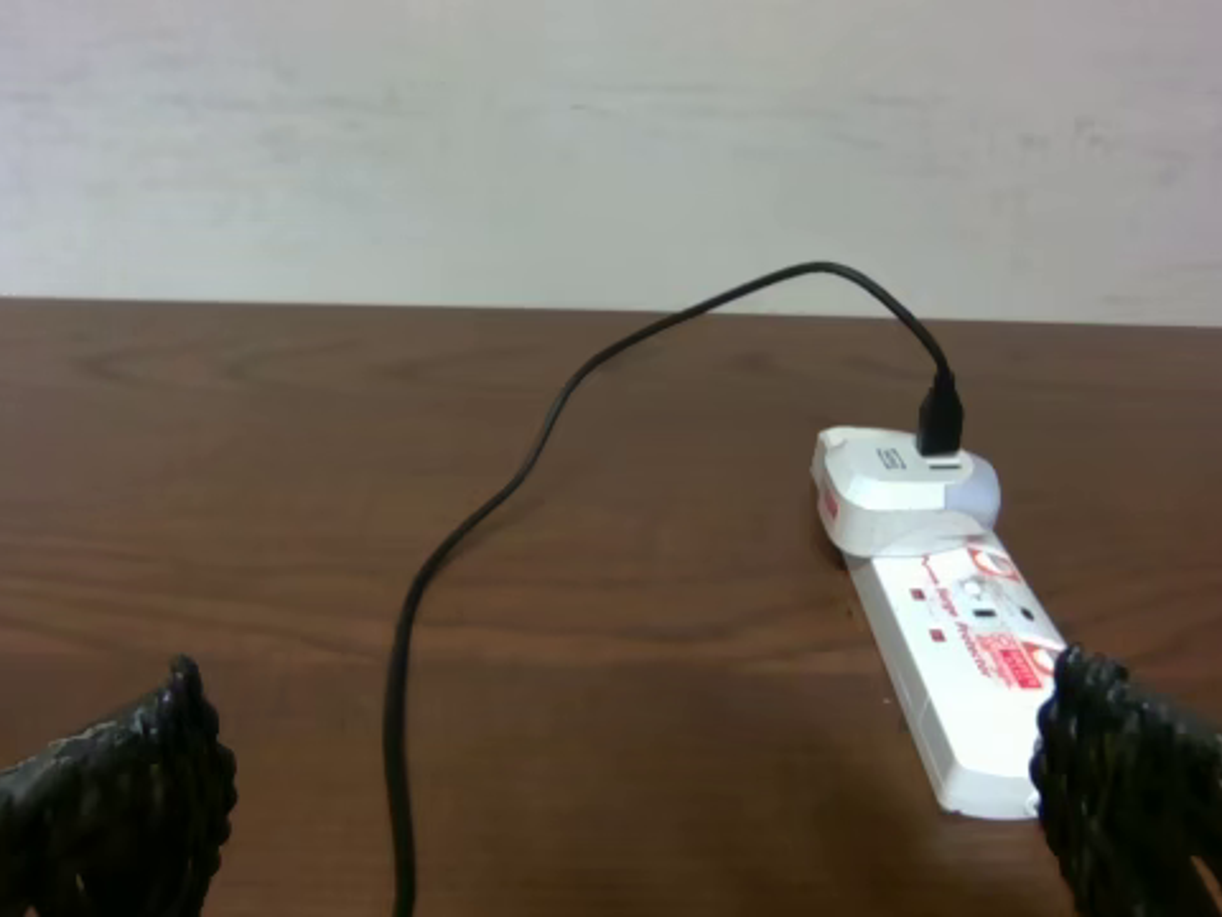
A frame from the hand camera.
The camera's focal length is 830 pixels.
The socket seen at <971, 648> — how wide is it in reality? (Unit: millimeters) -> Roughly 64 mm.
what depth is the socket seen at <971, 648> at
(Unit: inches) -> The camera is 11.7 in from the socket seen at <971, 648>.
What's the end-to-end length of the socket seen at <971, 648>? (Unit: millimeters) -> Around 105 mm long.
